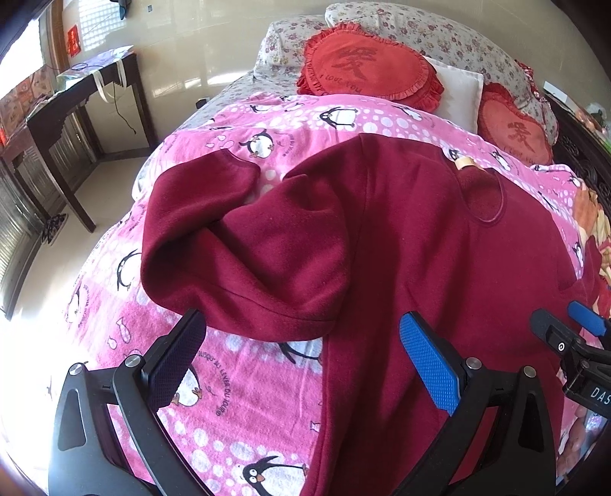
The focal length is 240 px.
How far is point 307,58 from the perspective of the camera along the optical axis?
1.843 feet

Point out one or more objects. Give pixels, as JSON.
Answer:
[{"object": "dark wooden desk", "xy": [76, 103]}]

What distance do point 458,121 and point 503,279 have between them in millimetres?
599

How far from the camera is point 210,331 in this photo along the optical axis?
181mm

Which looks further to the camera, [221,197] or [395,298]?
[221,197]

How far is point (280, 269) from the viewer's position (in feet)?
0.591

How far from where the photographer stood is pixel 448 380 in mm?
62

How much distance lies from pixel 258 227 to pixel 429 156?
214 mm

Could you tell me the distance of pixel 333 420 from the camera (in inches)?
4.62

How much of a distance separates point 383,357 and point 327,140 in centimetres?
24.5

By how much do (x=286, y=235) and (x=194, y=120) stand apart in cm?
52.9

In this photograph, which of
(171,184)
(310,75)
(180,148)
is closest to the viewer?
(171,184)

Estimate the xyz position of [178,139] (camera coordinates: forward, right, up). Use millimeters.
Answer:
(296, -191, 170)

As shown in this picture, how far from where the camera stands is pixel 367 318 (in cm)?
17.8

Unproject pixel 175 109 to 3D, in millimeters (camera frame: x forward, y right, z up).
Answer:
(1161, -823, 909)

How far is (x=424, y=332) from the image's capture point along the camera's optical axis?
88 millimetres

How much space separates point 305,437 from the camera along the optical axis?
0.140 meters

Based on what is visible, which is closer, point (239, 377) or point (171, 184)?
point (239, 377)
